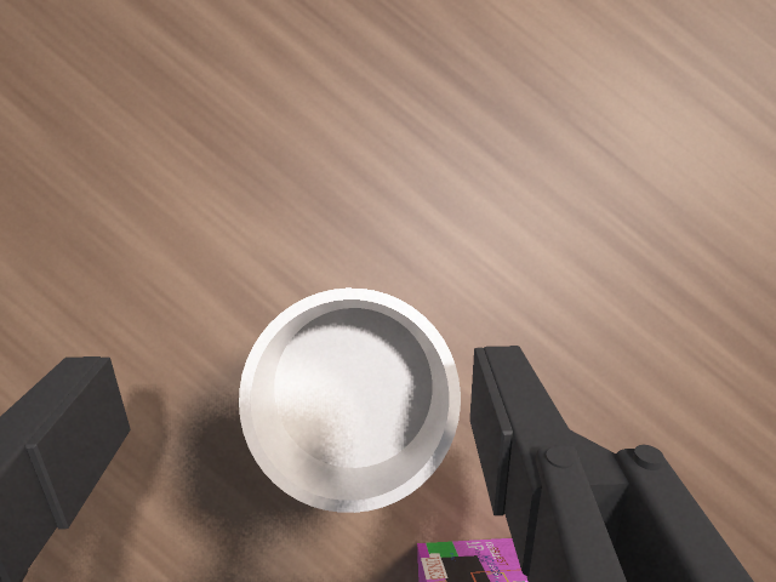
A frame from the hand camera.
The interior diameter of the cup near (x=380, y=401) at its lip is 5.6 cm.
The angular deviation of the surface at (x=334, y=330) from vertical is 90 deg.
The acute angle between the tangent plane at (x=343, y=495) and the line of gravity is 1 deg.
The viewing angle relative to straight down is 6 deg.
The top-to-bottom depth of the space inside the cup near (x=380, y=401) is 3.8 cm.
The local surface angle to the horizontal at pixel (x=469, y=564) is 90 deg.
